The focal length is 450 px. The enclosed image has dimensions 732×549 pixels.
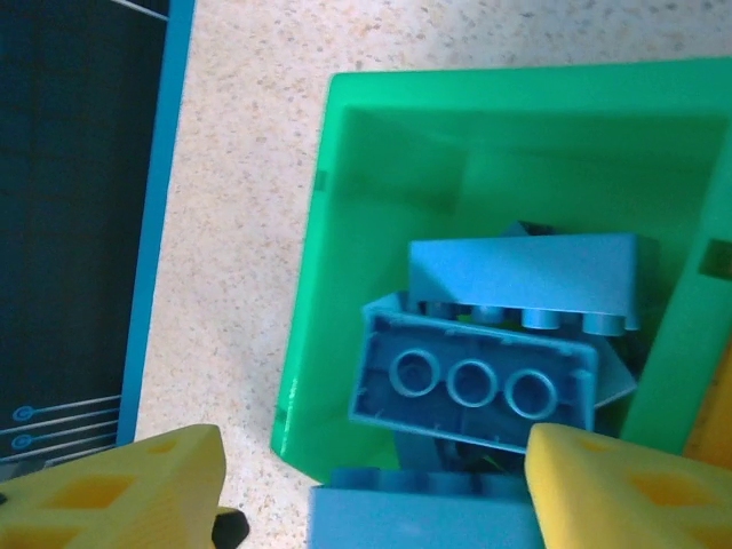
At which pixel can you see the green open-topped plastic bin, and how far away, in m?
(343,229), 0.153 m

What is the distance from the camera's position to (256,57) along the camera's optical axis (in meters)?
0.316

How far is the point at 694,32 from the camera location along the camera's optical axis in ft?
0.471

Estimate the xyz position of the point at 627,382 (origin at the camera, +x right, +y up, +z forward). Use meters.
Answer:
(0.067, -0.027, 0.115)

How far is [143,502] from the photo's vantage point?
0.207 feet

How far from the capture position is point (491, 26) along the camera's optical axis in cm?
19.2

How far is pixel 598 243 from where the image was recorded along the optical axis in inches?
4.18

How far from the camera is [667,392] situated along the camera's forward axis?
8.5 centimetres

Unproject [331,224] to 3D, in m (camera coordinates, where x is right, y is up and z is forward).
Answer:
(-0.012, 0.018, 0.151)

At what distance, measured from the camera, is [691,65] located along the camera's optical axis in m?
0.081

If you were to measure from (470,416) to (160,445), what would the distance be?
76 millimetres

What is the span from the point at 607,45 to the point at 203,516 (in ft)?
0.629

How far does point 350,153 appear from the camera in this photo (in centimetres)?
14.7

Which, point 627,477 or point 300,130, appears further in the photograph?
point 300,130

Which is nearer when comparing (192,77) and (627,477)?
(627,477)

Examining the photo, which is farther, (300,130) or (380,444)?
(300,130)

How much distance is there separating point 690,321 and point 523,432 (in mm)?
49

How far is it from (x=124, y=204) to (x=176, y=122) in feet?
0.397
